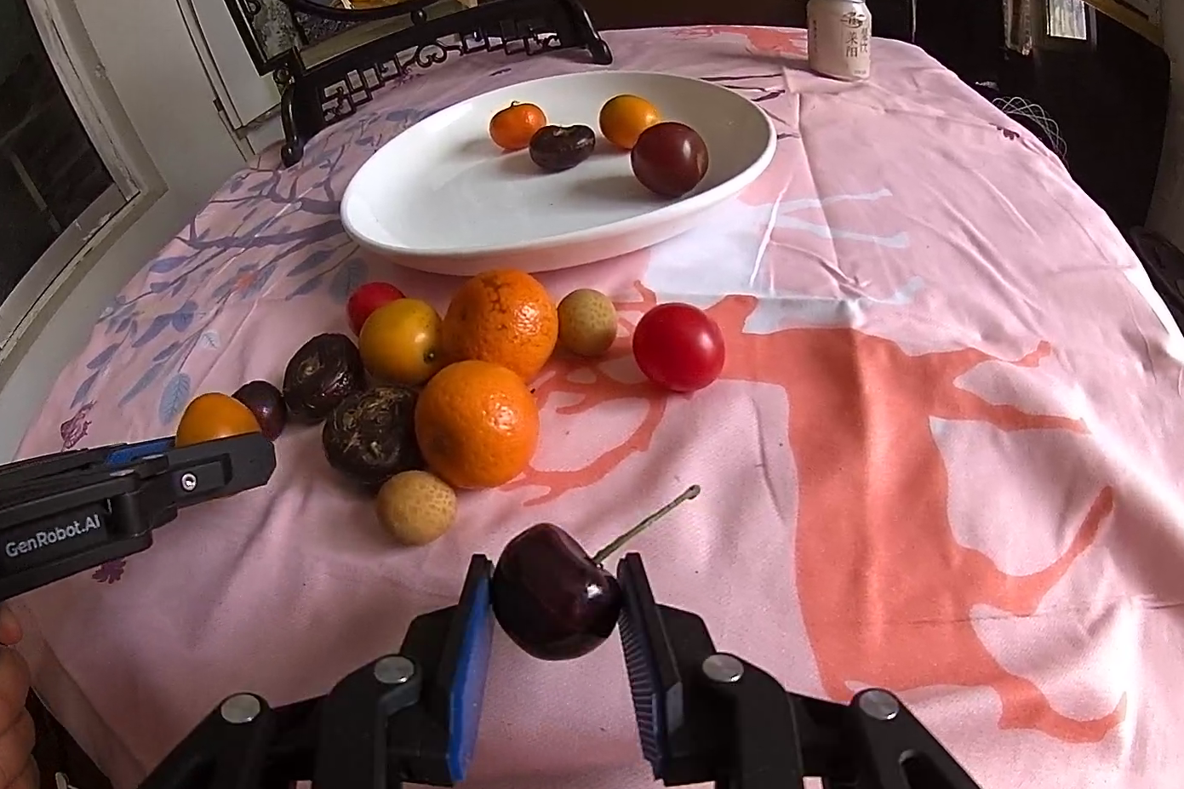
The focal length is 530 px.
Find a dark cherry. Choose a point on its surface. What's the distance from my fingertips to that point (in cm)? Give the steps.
Where the fingertips would meet: pixel (564, 582), depth ≈ 12.9 cm
Dark cherry: pixel (553, 602), depth ≈ 10.4 cm
Forward = object depth − fingertip depth = 10.4 − 12.9 = -2.5 cm
Right of the fingertips ≈ -0.2 cm
Down from the fingertips ≈ -0.3 cm
Total distance = √(forward² + right² + down²) = √((-2.5)² + (-0.2)² + (-0.3)²) = 2.5 cm
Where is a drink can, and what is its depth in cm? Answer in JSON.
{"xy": [838, 36], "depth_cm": 32.4}
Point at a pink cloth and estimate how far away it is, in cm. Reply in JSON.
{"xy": [909, 395], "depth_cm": 15.5}
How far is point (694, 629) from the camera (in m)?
0.09
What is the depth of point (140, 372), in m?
0.29
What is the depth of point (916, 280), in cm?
18.9
